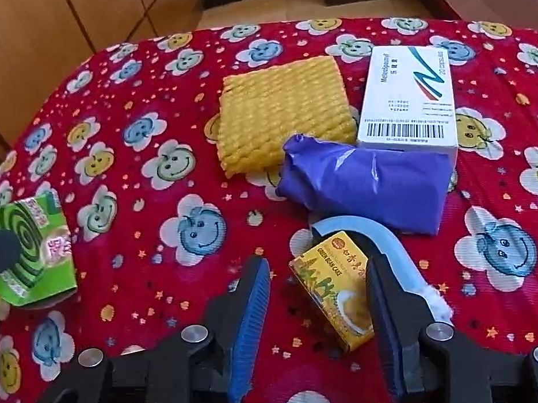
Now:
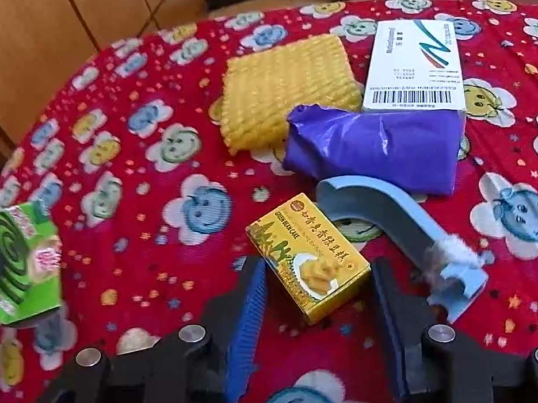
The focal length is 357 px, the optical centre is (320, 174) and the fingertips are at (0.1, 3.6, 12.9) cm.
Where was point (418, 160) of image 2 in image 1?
[407, 199]
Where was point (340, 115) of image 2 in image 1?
[335, 148]
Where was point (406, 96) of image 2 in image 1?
[400, 130]
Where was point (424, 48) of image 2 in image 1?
[418, 77]
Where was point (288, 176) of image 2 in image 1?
[281, 201]
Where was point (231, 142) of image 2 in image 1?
[227, 166]
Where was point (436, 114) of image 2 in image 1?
[427, 154]
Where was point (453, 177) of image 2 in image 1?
[440, 214]
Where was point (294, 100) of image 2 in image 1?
[290, 128]
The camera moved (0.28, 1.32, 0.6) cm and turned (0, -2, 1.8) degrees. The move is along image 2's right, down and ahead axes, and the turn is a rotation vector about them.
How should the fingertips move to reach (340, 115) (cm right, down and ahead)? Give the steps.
In image 1: (335, 148)
Lens distortion: small
Corrected for the turn = (335, 148) rotated by (0, 2, -1.8) degrees = (347, 147)
Disparity in y = 147 − 115 = 32 px
Pixels from centre = 147 − 174 = -27 px
Depth = (focal length × move down − pixels from centre × move ahead) / disparity = (357 × 1.32 − (-27) × 0.6) / 32 = (471.24 − (-16.2)) / 32 = 487.44 / 32 = 15.2 cm
Right of the camera = (x − centre x) × depth / focal length = (340 − 320) × 15.2 / 357 = 0.9 cm
Down from the camera = (y − centre y) × depth / focal length = (115 − 174) × 15.2 / 357 = -2.5 cm
From the fingertips = (right, down, depth) − fingertips = (0.9, -2.5, 15.2) − (0.1, 3.6, 12.9) = (0.8, -6.1, 2.3) cm
Between the fingers? no
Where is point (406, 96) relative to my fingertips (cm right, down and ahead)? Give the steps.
In image 1: (400, 130)
Lens distortion: small
Corrected for the turn = (400, 130) rotated by (0, 2, -1.8) degrees = (412, 127)
Disparity in y = 127 − 96 = 31 px
Pixels from centre = 127 − 174 = -47 px
Depth = (focal length × move down − pixels from centre × move ahead) / disparity = (357 × 1.32 − (-47) × 0.6) / 31 = (471.24 − (-28.2)) / 31 = 499.44 / 31 = 16.1 cm
Right of the camera = (x − centre x) × depth / focal length = (406 − 320) × 16.1 / 357 = 3.9 cm
Down from the camera = (y − centre y) × depth / focal length = (96 − 174) × 16.1 / 357 = -3.5 cm
From the fingertips = (right, down, depth) − fingertips = (3.9, -3.5, 16.1) − (0.1, 3.6, 12.9) = (3.8, -7.1, 3.2) cm
Between the fingers? no
